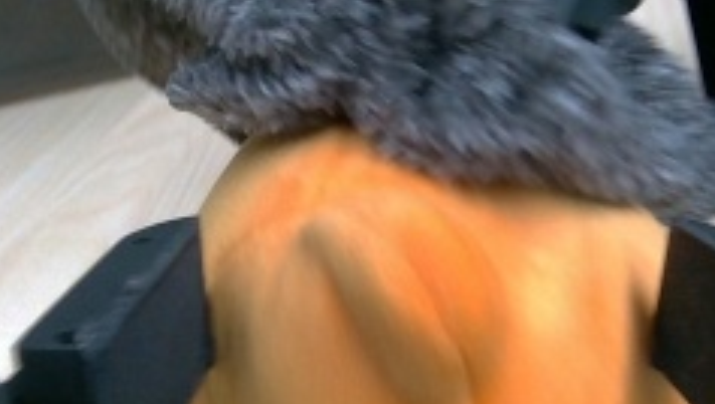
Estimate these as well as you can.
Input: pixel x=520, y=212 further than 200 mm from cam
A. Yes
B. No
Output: B. No
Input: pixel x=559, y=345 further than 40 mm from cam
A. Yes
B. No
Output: A. Yes
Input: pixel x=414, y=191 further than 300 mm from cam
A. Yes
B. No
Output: B. No
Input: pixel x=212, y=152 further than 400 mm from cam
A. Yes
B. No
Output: B. No
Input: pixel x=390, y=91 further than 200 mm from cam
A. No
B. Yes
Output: A. No
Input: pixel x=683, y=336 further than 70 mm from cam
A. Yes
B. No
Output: A. Yes
